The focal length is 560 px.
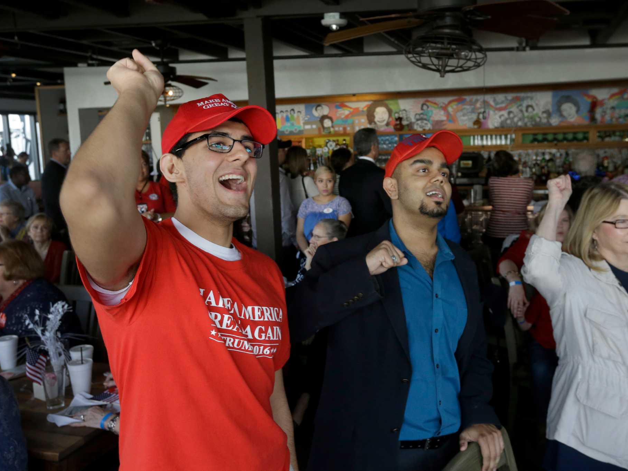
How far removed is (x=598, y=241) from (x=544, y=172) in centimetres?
658

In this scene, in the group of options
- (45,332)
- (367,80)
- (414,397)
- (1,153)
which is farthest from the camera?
(1,153)

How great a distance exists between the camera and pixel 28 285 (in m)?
3.22

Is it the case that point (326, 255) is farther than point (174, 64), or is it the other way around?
point (174, 64)

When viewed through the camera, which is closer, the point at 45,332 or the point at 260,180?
the point at 45,332

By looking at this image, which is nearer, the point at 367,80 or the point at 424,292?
the point at 424,292

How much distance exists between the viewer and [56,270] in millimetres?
4829

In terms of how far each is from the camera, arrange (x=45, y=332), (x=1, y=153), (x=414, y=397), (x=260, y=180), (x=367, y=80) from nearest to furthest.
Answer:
(x=414, y=397) → (x=45, y=332) → (x=260, y=180) → (x=367, y=80) → (x=1, y=153)

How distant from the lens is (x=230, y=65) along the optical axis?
8.61 metres

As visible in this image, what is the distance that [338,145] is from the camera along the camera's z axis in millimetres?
9161

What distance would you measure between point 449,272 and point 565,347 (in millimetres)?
733

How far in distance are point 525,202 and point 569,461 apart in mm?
4072

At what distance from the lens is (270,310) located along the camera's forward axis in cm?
136

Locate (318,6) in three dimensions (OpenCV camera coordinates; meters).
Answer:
(0.04, -1.98, 4.81)

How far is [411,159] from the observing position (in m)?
2.03

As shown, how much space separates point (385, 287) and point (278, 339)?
0.61 m

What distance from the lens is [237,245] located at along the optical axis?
57.9 inches

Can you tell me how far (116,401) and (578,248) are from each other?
2.09 m

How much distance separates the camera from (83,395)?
8.16 ft

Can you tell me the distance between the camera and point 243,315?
1.26m

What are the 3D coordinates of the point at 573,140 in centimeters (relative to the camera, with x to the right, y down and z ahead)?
(394, -145, 843)

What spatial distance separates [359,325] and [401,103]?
759 centimetres

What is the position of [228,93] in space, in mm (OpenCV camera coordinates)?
(-1325, -2221, 8682)
